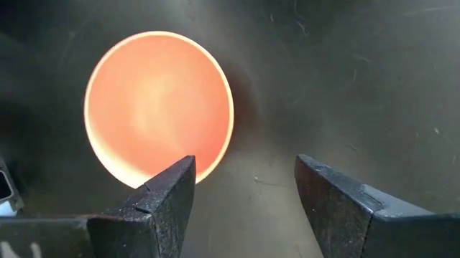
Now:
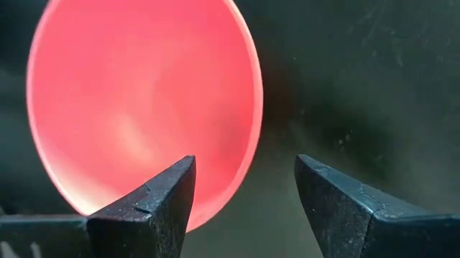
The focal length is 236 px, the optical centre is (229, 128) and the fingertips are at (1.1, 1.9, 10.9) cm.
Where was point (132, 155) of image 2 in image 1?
[145, 138]
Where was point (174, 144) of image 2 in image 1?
[174, 133]
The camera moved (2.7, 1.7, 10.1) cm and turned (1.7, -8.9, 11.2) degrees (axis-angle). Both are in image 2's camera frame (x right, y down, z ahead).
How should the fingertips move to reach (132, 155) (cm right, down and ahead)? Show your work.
Match in image 1: (145, 138)
Lens distortion: small
Corrected for the turn = (145, 138) rotated by (-1.7, 8.9, -11.2) degrees = (188, 156)
Parallax in x = 188 − 132 = 56 px
Pixels from centre = 188 − 229 = -41 px
Depth = (focal length × move right − pixels from centre × move ahead) / parallax = (236 × 2.7 − (-41) × 10.1) / 56 = (637.2 − (-414.1)) / 56 = 1051.3 / 56 = 18.8 cm
Right of the camera = (x − centre x) × depth / focal length = (132 − 229) × 18.8 / 236 = -7.7 cm
Down from the camera = (y − centre y) × depth / focal length = (155 − 128) × 18.8 / 236 = 2.2 cm
Offset = (right, down, depth) − fingertips = (-7.7, 2.2, 18.8) − (1.1, 1.9, 10.9) = (-8.8, 0.3, 7.9) cm
If I closed now, would that point be between the fingertips? no
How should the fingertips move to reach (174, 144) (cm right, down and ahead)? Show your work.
Match in image 1: (174, 133)
Lens distortion: small
Corrected for the turn = (174, 133) rotated by (-1.7, 8.9, -11.2) degrees = (214, 147)
Parallax in x = 214 − 174 = 40 px
Pixels from centre = 214 − 229 = -15 px
Depth = (focal length × move right − pixels from centre × move ahead) / parallax = (236 × 2.7 − (-15) × 10.1) / 40 = (637.2 − (-151.5)) / 40 = 788.7 / 40 = 19.7 cm
Right of the camera = (x − centre x) × depth / focal length = (174 − 229) × 19.7 / 236 = -4.6 cm
Down from the camera = (y − centre y) × depth / focal length = (144 − 128) × 19.7 / 236 = 1.3 cm
Offset = (right, down, depth) − fingertips = (-4.6, 1.3, 19.7) − (1.1, 1.9, 10.9) = (-5.7, -0.6, 8.8) cm
If I closed now, would that point be between the fingertips? no
